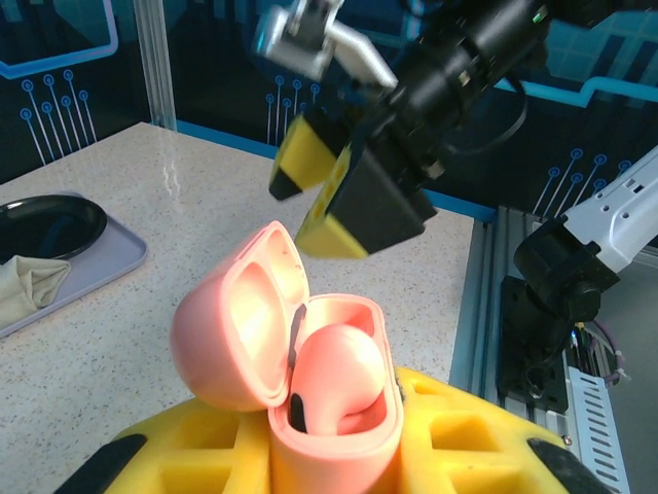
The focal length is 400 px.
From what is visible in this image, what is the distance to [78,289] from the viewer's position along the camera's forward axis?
46.3cm

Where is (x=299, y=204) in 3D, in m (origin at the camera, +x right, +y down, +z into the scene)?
(-0.048, -0.070, 0.665)

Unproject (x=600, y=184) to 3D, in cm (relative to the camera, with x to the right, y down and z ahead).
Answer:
(44.8, -10.2, 65.3)

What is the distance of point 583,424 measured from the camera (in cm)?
40.1

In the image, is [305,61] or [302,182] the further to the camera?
[302,182]

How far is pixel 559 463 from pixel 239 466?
0.047 meters

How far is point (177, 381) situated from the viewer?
1.282ft

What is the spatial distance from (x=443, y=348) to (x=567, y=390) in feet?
0.437

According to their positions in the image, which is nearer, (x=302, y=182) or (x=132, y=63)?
(x=302, y=182)

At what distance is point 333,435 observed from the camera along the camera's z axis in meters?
0.063

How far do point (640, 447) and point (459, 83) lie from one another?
406mm

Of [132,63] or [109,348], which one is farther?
[132,63]

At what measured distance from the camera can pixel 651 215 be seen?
35.7cm

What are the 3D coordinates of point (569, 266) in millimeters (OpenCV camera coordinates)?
(231, 19, 382)

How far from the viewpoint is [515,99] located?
2.068 feet

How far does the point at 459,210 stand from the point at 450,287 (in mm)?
243

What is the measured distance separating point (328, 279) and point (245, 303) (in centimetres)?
46.1

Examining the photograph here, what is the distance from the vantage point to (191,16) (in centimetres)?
75.3

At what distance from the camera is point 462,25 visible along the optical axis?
231mm

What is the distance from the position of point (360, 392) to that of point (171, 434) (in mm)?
32

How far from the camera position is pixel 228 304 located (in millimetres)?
63

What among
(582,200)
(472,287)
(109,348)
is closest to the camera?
(109,348)

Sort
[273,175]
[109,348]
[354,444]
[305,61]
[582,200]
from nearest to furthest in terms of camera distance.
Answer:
[354,444] < [305,61] < [273,175] < [109,348] < [582,200]
